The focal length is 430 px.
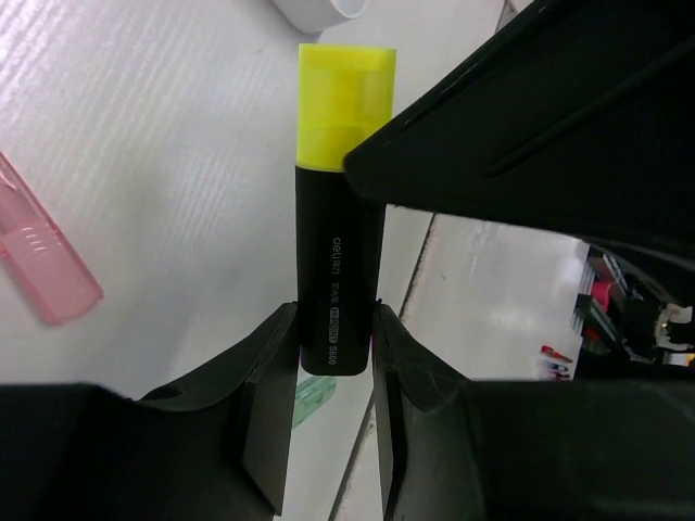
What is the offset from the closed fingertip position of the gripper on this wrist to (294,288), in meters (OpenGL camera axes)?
(-0.035, -0.001, -0.162)

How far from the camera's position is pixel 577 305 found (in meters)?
0.798

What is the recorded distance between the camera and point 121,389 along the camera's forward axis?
0.231m

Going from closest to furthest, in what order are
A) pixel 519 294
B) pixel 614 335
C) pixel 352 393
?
pixel 352 393, pixel 519 294, pixel 614 335

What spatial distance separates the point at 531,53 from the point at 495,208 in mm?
34

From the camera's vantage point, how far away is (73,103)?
200 mm

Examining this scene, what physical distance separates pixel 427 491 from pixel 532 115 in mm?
79

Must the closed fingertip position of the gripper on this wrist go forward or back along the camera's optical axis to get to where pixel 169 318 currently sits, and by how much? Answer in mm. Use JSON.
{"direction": "forward", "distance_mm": 97}

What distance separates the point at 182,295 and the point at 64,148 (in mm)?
97

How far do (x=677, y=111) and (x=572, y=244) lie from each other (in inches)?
28.79

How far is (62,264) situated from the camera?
0.195 metres

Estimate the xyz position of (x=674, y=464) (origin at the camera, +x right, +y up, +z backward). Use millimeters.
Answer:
(23, -14, -30)

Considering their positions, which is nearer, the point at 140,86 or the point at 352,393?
the point at 140,86

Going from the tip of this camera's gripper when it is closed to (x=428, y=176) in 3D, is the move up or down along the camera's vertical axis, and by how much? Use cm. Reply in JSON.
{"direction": "up", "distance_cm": 3.9}

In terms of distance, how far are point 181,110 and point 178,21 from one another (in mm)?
47

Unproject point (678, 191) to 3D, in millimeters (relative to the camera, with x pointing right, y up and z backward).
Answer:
(66, 14, -85)

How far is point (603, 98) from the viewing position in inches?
3.44

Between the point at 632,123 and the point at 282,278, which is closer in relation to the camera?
the point at 632,123

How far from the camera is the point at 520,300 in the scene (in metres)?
0.603

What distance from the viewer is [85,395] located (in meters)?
0.035

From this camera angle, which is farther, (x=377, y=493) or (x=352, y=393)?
(x=377, y=493)

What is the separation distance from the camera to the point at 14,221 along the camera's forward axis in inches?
7.16

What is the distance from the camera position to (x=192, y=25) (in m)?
0.236

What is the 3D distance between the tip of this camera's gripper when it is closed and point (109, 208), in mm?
143

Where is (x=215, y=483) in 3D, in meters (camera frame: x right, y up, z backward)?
(-0.020, -0.033, -0.062)

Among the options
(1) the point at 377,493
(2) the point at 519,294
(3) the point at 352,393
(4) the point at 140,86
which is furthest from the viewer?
(2) the point at 519,294
